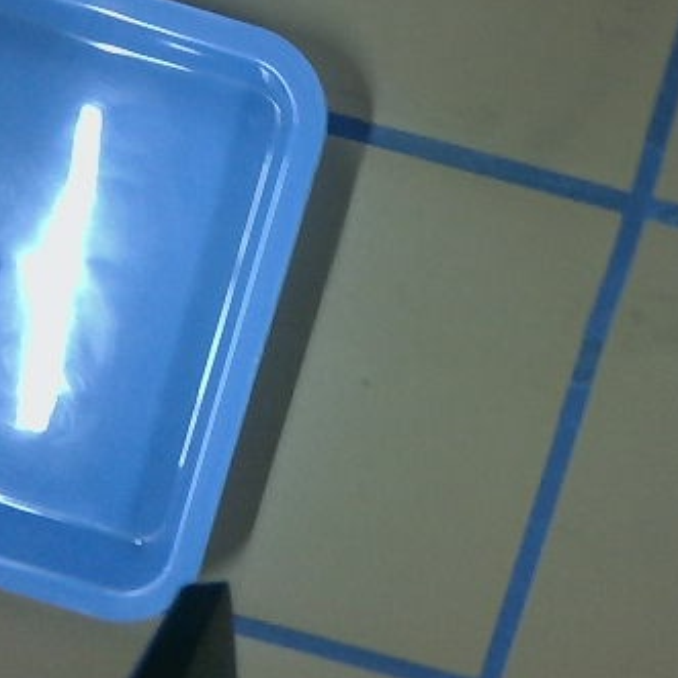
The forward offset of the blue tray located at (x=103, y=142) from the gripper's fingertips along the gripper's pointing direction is 268 millimetres.
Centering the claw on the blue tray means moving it 163 millimetres left and 78 millimetres up.
